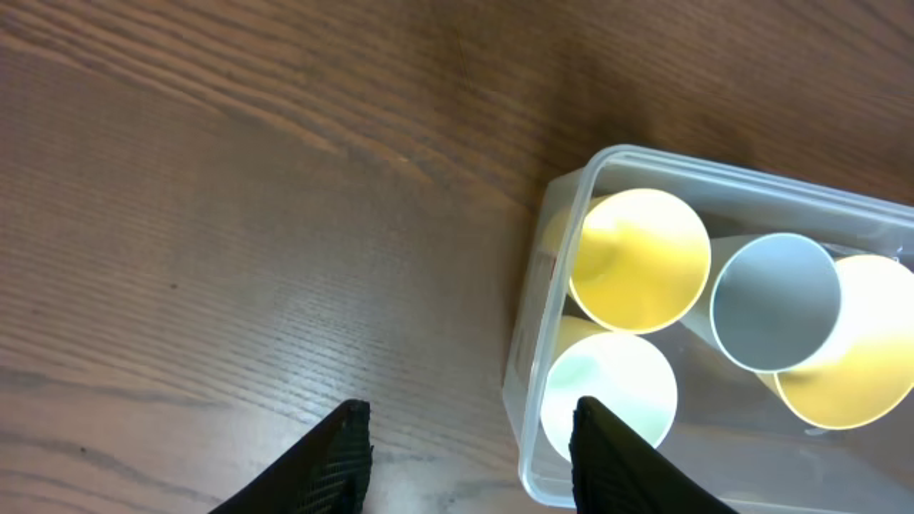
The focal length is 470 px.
Question: how do i move the hand so it points straight at the container at x=776, y=464, left/right and up/down
Reply in plain English.
Answer: 25 centimeters to the right and 24 centimeters down, roughly.

Question: Where is the pale yellow round cup at x=643, y=263 left-right relative to the gripper fingers, and how far? Reply in plain English.
Answer: Around 11 centimeters to the right.

Question: How much more forward travel do the fingers need to be level with the pale yellow round cup at x=643, y=263? Reply in plain English.
Answer: 19 centimeters more.

